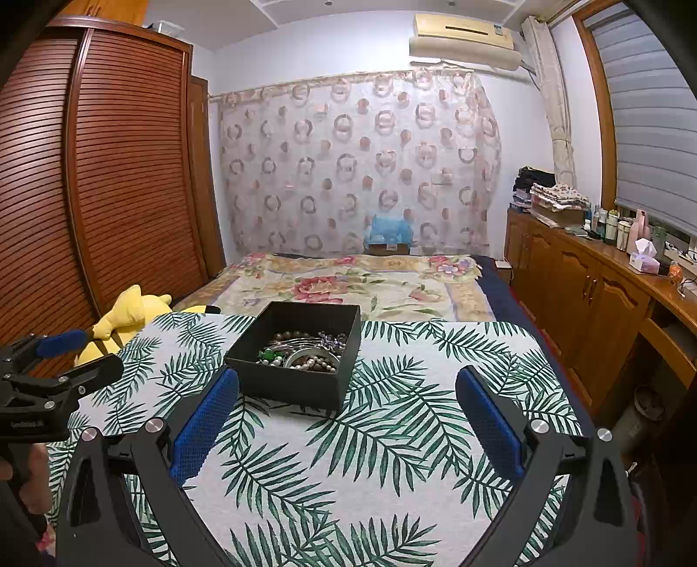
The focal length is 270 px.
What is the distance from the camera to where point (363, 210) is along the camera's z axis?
206.5cm

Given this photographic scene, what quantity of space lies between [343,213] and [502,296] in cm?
143.3

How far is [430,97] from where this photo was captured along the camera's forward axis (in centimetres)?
156.8

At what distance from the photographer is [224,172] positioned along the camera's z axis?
2.04m

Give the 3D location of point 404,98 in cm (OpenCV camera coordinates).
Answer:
(43.5, -148.6, 161.5)

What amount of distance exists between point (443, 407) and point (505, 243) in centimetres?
216.6

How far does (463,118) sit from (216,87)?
2158 mm

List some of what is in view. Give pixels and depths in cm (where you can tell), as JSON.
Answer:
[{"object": "slatted wardrobe", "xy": [109, 196]}, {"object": "palm-leaf tablecloth", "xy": [392, 458], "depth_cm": 20.7}, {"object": "yellow plush toy", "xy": [126, 319], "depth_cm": 57.2}, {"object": "black open box", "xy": [296, 384], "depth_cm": 25.3}]

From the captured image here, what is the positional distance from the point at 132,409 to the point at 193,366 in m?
0.12

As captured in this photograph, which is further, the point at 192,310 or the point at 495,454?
the point at 192,310

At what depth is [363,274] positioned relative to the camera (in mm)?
1323

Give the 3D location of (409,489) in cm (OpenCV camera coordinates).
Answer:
(5.2, 16.3, 17.7)

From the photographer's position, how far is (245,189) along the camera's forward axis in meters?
2.09

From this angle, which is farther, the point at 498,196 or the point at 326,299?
the point at 498,196

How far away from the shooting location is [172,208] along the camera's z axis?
106.5 cm

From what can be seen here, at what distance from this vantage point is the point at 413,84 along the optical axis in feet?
5.06

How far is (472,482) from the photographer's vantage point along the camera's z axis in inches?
6.69

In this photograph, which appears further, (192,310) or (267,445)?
(192,310)
